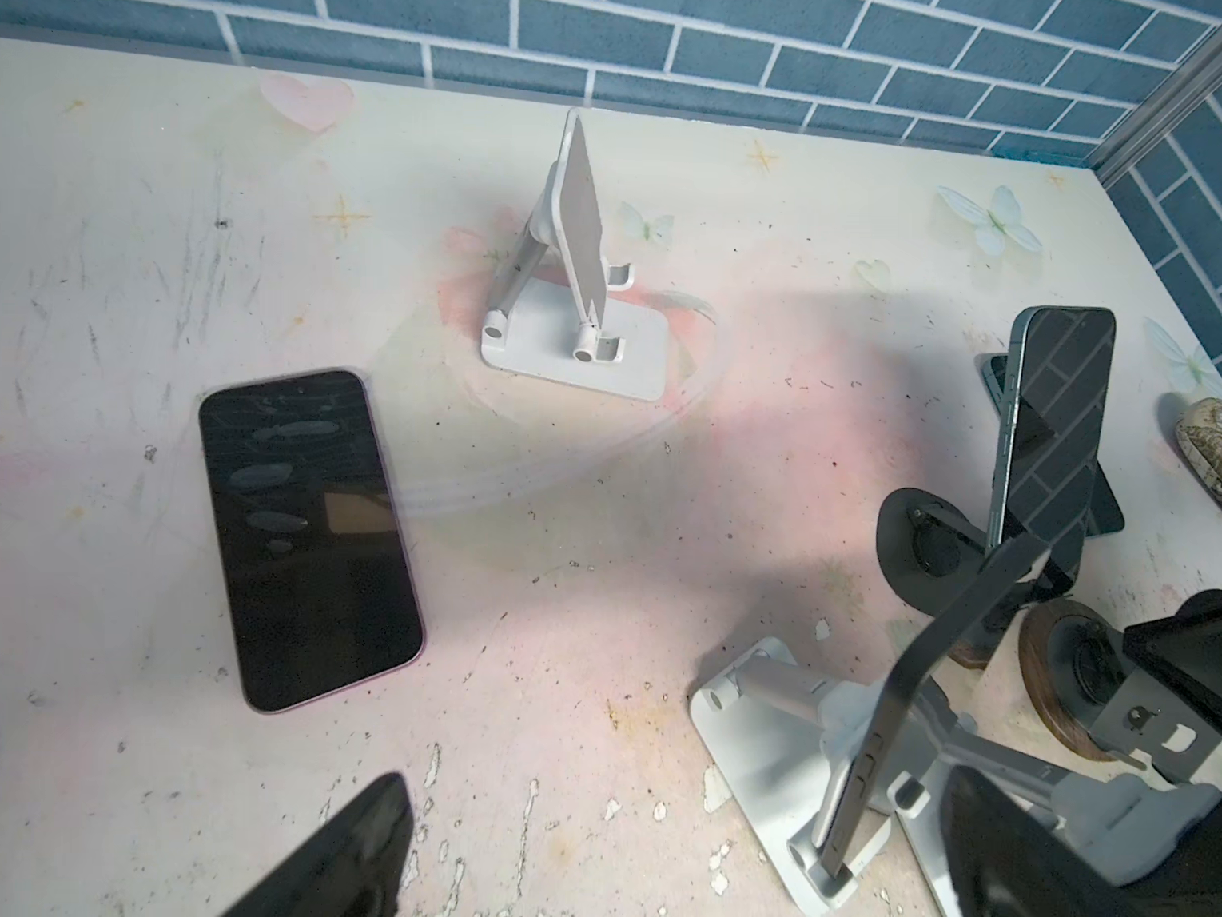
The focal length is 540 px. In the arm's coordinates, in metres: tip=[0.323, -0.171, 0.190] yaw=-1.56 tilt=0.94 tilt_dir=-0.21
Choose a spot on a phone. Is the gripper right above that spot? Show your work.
Phone: pixel (312, 552)
Going straight down, the gripper lands at: (550, 772)
Error right in the image ≈ -0.118 m
Error up in the image ≈ 0.087 m
Image right, in the arm's axes = (cos(yaw), sin(yaw)) = (cos(-1.56), sin(-1.56)) = (0.011, -1.000)
Image up, in the arm's axes = (-sin(yaw), cos(yaw)) = (1.000, 0.011)
Move = error right * image right + error up * image up = -0.118 * (0.011, -1.000) + 0.087 * (1.000, 0.011) = (0.086, 0.119) m
Target = tip + move = (0.323, -0.171) + (0.086, 0.119) = (0.409, -0.052) m
Length of the move = sqrt(0.086^2 + 0.119^2) = 0.147 m
Lined up (within 0.02 m)? 0.147 >= 0.02, so no
